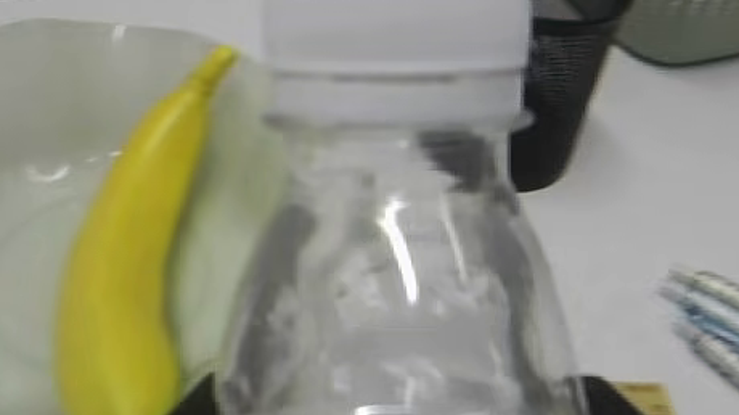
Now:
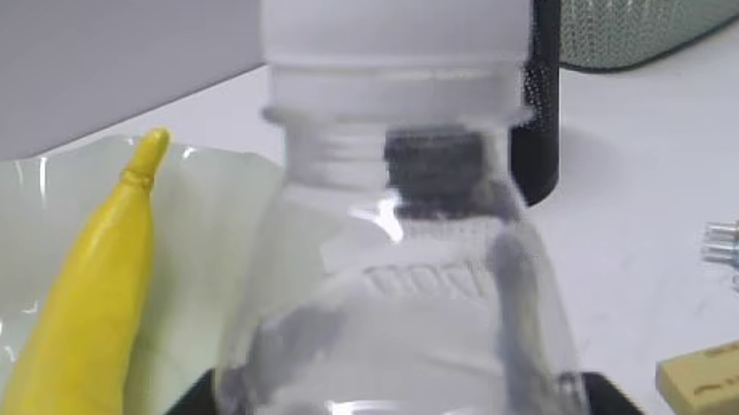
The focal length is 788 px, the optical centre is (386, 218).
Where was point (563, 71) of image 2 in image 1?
[616, 48]
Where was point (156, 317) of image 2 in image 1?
[194, 205]
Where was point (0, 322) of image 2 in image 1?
[66, 165]
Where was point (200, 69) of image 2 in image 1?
out of view
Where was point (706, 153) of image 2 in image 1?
[705, 186]
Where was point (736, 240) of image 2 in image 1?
[690, 287]
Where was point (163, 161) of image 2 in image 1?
[225, 76]
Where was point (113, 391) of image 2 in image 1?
[154, 291]
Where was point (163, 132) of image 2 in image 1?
[231, 52]
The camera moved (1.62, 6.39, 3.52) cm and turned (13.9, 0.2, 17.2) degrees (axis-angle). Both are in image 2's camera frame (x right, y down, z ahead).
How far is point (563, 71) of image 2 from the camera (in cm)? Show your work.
Match in image 1: (616, 48)
Lens distortion: small
With the camera's turn undone = (616, 48) rotated by (-13.9, -0.2, -17.2) degrees = (575, 181)
Disparity in y = 181 − 71 = 110 px
Pixels from centre = 181 − 218 = -37 px
Depth = (focal length × move down − pixels from centre × move ahead) / disparity = (788 × 6.39 − (-37) × 3.52) / 110 = (5035.32 − (-130.24)) / 110 = 5165.56 / 110 = 47.0 cm
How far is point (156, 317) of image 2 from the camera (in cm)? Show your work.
Match in image 1: (194, 205)
Lens distortion: small
With the camera's turn undone = (194, 205) rotated by (-13.9, -0.2, -17.2) degrees = (219, 457)
Disparity in y = 457 − 317 = 140 px
Pixels from centre = 457 − 218 = 239 px
Depth = (focal length × move down − pixels from centre × move ahead) / disparity = (788 × 6.39 − 239 × 3.52) / 140 = (5035.32 − 841.28) / 140 = 4194.04 / 140 = 30.0 cm
